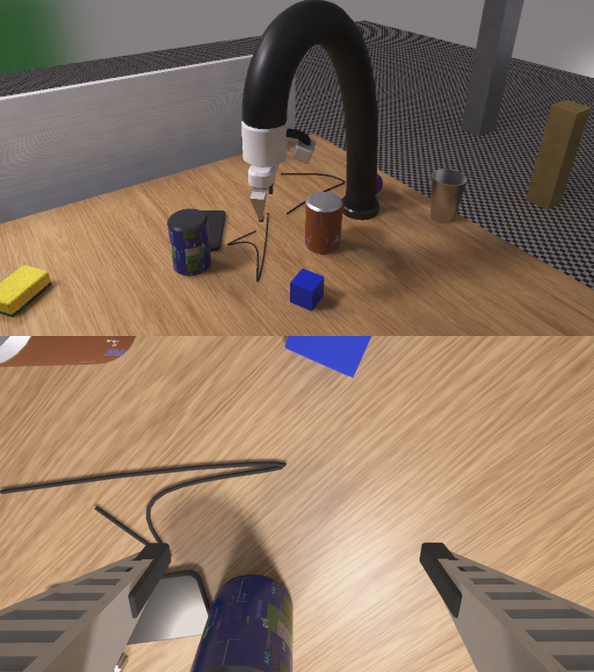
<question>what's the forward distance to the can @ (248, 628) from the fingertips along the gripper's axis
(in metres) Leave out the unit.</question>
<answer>0.103</answer>
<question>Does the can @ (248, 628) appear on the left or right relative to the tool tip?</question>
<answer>left</answer>
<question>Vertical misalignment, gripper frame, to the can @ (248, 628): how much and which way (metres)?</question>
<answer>0.121 down</answer>
